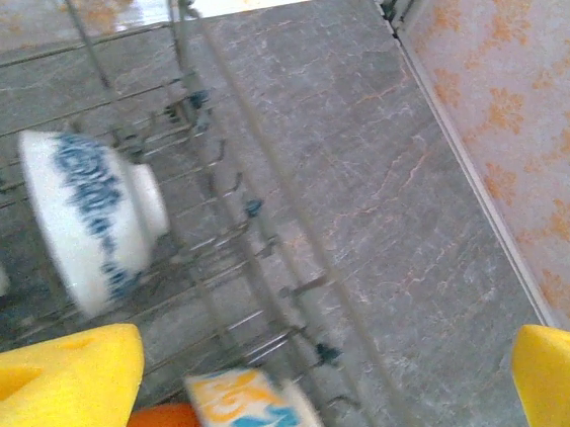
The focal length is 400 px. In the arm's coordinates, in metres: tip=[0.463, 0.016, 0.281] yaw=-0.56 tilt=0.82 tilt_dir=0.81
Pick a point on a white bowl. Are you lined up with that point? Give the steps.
White bowl: pixel (97, 203)
Going straight down, the gripper lands at: (264, 340)
Offset right in the picture ≈ -0.097 m
Offset up in the picture ≈ 0.066 m
Picture right, in the arm's axes = (cos(yaw), sin(yaw)) = (cos(-0.56), sin(-0.56)) = (0.847, -0.531)
Picture up, in the arm's axes = (-sin(yaw), cos(yaw)) = (0.531, 0.847)
Move = offset right × picture right + offset up × picture up = -0.097 × (0.847, -0.531) + 0.066 × (0.531, 0.847) = (-0.047, 0.107) m
Target = tip + move = (0.463, 0.016) + (-0.047, 0.107) = (0.416, 0.123) m
Length of the move = √((-0.047)² + 0.107²) = 0.117 m
Lined up (within 0.02 m)? 0.117 ≥ 0.02, so no
